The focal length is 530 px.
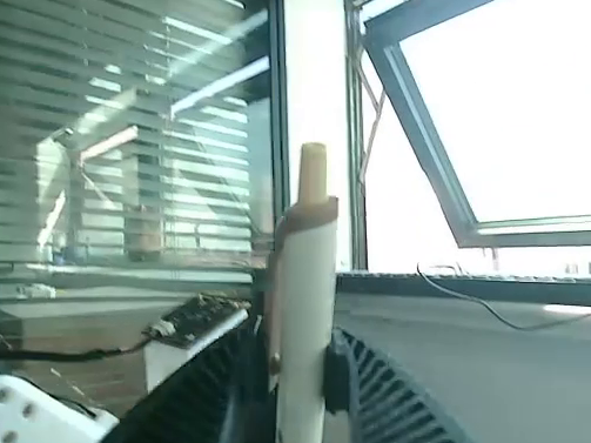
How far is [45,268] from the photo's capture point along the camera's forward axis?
0.697 m

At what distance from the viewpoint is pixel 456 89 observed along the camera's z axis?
0.946 m

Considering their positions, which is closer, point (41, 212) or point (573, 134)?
point (41, 212)

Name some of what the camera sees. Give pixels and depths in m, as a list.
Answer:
- pen [303,329]: 0.117 m

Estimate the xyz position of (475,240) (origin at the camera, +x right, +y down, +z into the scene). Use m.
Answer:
(0.358, 0.037, 1.037)

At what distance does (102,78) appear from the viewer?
754 millimetres

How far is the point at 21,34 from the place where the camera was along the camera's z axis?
69.9cm

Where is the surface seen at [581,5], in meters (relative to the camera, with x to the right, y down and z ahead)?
(0.392, -0.297, 0.715)

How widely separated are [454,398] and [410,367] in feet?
0.224

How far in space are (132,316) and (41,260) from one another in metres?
0.136

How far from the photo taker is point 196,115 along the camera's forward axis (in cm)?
82.7

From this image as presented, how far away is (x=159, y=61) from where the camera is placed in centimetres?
80.0

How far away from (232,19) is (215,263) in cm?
39.2

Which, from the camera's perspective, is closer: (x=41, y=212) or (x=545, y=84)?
(x=41, y=212)

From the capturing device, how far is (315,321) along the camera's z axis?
4.61 inches

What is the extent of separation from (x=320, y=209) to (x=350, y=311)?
25.13 inches

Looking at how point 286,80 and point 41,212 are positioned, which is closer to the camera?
point 41,212

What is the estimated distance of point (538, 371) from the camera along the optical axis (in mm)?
516
